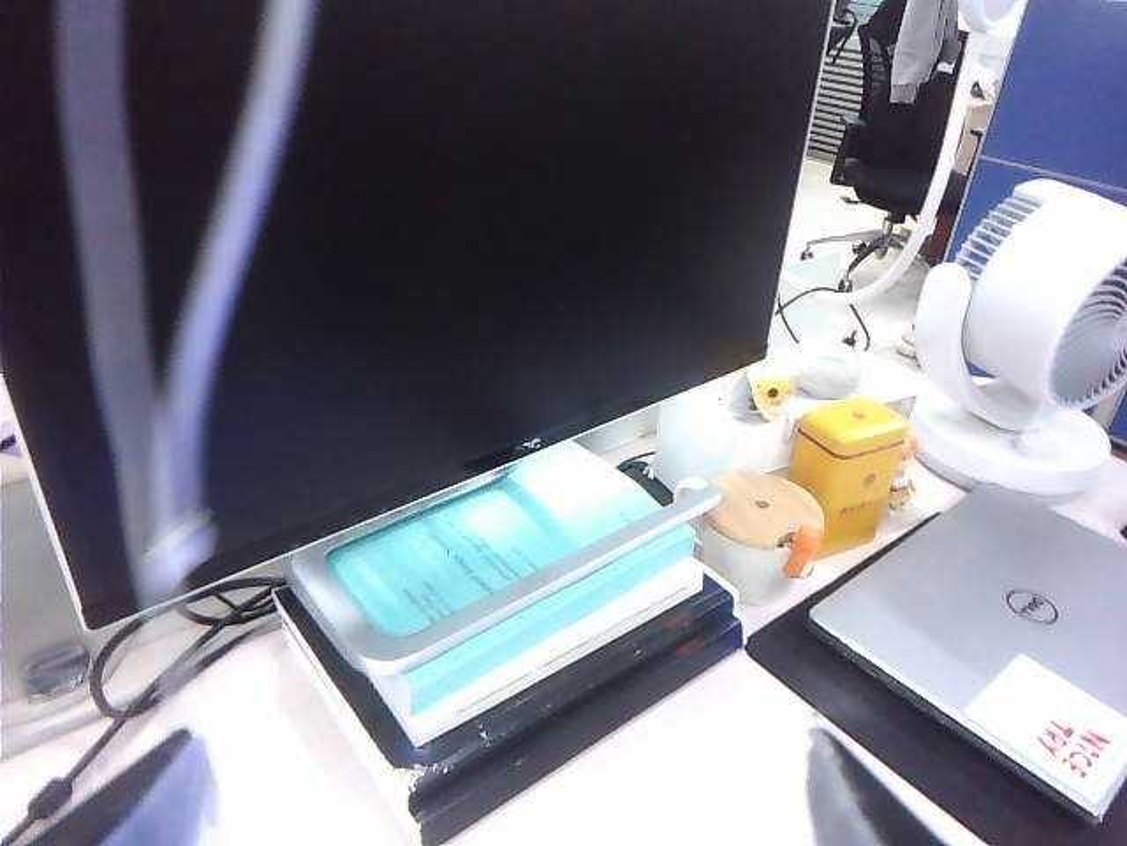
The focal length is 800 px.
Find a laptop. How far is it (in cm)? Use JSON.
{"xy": [992, 617], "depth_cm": 66.5}
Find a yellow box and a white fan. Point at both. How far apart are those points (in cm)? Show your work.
Yellow box: at (851, 439), depth ≈ 69.2 cm
White fan: at (1027, 304), depth ≈ 76.6 cm
Offset in the image plane ≈ 23.1 cm
Depth offset = 76.6 − 69.2 = 7.4 cm
Straight-line distance = √(offset in the image plane² + depth offset²) = √(23.1² + 7.4²) = 24.3 cm
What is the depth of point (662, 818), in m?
0.515
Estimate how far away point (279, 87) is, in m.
0.347
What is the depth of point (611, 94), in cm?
46.5
